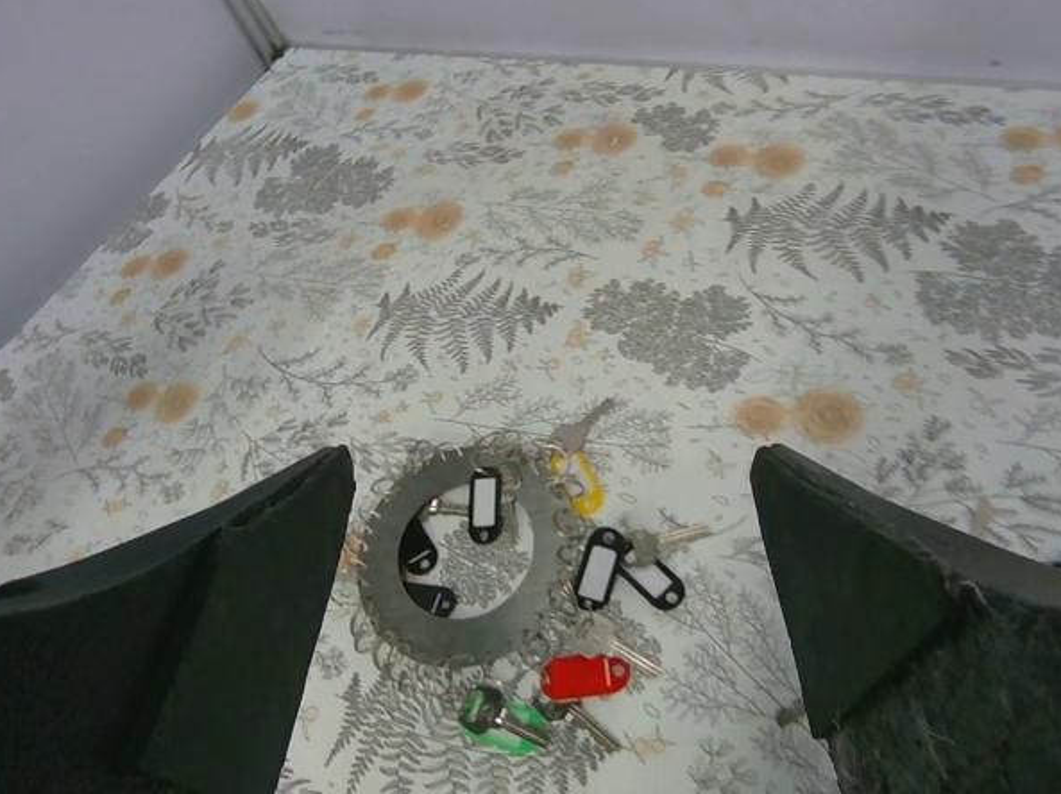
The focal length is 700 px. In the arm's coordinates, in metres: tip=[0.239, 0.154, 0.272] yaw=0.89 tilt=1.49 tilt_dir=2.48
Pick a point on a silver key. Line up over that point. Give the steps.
Silver key: pixel (648, 548)
Spot straight below the gripper: (682, 696)
Offset right in the image ≈ -0.011 m
Offset up in the image ≈ 0.081 m
Image right, in the arm's axes = (cos(yaw), sin(yaw)) = (cos(0.89), sin(0.89)) = (0.629, 0.777)
Image up, in the arm's axes = (-sin(yaw), cos(yaw)) = (-0.777, 0.629)
Move = offset right × image right + offset up × image up = -0.011 × (0.629, 0.777) + 0.081 × (-0.777, 0.629) = (-0.070, 0.042) m
Target = tip + move = (0.239, 0.154) + (-0.070, 0.042) = (0.169, 0.196) m
Distance to move = √((-0.070)² + 0.042²) = 0.082 m
Lined up before the move (within 0.02 m)? 0.082 ≥ 0.02, so no
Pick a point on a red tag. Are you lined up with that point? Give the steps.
Red tag: pixel (573, 678)
Spot straight below the gripper: (682, 696)
Offset right in the image ≈ -0.056 m
Offset up in the image ≈ 0.011 m
Image right, in the arm's axes = (cos(yaw), sin(yaw)) = (cos(0.89), sin(0.89)) = (0.629, 0.777)
Image up, in the arm's axes = (-sin(yaw), cos(yaw)) = (-0.777, 0.629)
Move = offset right × image right + offset up × image up = -0.056 × (0.629, 0.777) + 0.011 × (-0.777, 0.629) = (-0.044, -0.037) m
Target = tip + move = (0.239, 0.154) + (-0.044, -0.037) = (0.195, 0.117) m
Distance to move = √((-0.044)² + (-0.037)²) = 0.057 m
Lined up (within 0.02 m)? 0.057 ≥ 0.02, so no
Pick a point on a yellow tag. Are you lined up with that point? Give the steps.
Yellow tag: pixel (569, 464)
Spot straight below the gripper: (682, 696)
Offset right in the image ≈ -0.058 m
Offset up in the image ≈ 0.141 m
Image right, in the arm's axes = (cos(yaw), sin(yaw)) = (cos(0.89), sin(0.89)) = (0.629, 0.777)
Image up, in the arm's axes = (-sin(yaw), cos(yaw)) = (-0.777, 0.629)
Move = offset right × image right + offset up × image up = -0.058 × (0.629, 0.777) + 0.141 × (-0.777, 0.629) = (-0.146, 0.044) m
Target = tip + move = (0.239, 0.154) + (-0.146, 0.044) = (0.093, 0.198) m
Distance to move = √((-0.146)² + 0.044²) = 0.152 m
Lined up (within 0.02 m)? 0.152 ≥ 0.02, so no
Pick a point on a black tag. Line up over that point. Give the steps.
Black tag: pixel (605, 548)
Spot straight below the gripper: (682, 696)
Offset right in the image ≈ -0.035 m
Offset up in the image ≈ 0.078 m
Image right, in the arm's axes = (cos(yaw), sin(yaw)) = (cos(0.89), sin(0.89)) = (0.629, 0.777)
Image up, in the arm's axes = (-sin(yaw), cos(yaw)) = (-0.777, 0.629)
Move = offset right × image right + offset up × image up = -0.035 × (0.629, 0.777) + 0.078 × (-0.777, 0.629) = (-0.083, 0.022) m
Target = tip + move = (0.239, 0.154) + (-0.083, 0.022) = (0.156, 0.176) m
Distance to move = √((-0.083)² + 0.022²) = 0.086 m
Lined up before the move (within 0.02 m)? 0.086 ≥ 0.02, so no
